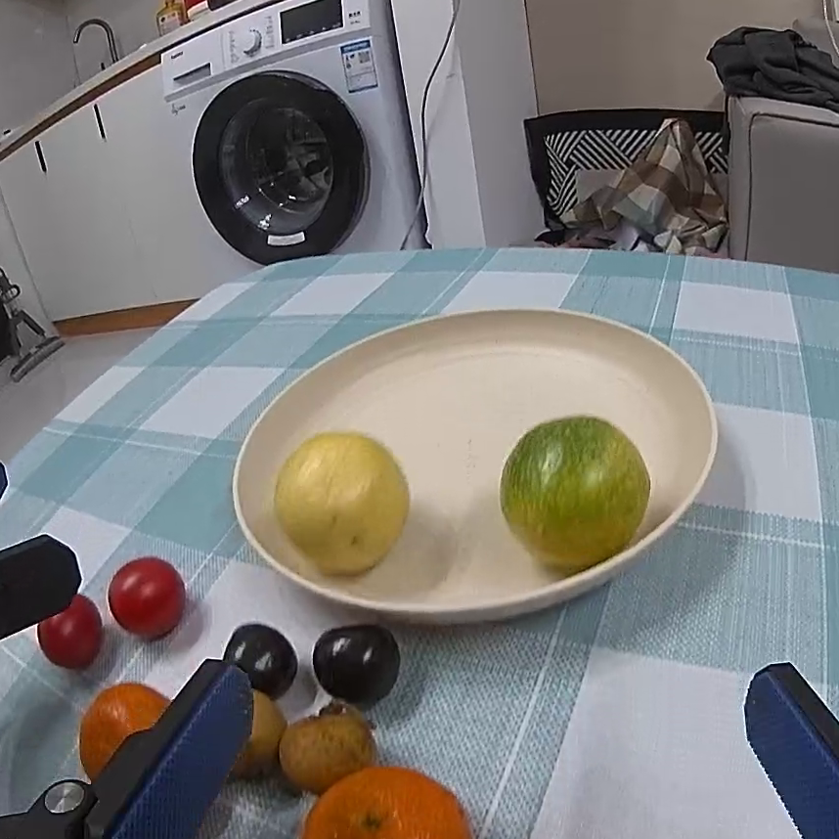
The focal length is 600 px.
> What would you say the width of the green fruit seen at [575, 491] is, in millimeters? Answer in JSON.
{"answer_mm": 47}
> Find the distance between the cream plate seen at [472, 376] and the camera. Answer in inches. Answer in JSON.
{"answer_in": 11.7}
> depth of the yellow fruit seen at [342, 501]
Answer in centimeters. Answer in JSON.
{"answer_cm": 18.1}
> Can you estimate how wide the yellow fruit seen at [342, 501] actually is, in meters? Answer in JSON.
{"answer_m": 0.047}
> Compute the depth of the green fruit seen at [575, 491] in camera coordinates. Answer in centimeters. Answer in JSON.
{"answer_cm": 17.5}
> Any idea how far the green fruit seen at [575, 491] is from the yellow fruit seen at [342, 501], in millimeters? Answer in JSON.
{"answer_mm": 71}
